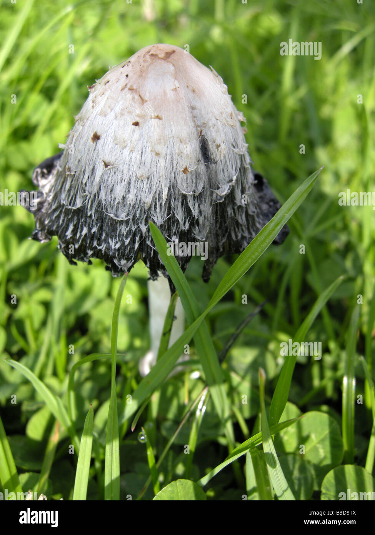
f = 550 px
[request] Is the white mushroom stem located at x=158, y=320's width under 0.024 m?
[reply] Yes.
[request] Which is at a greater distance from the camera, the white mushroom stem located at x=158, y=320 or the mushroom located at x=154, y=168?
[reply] white mushroom stem
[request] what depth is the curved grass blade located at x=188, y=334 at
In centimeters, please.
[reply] 12.3
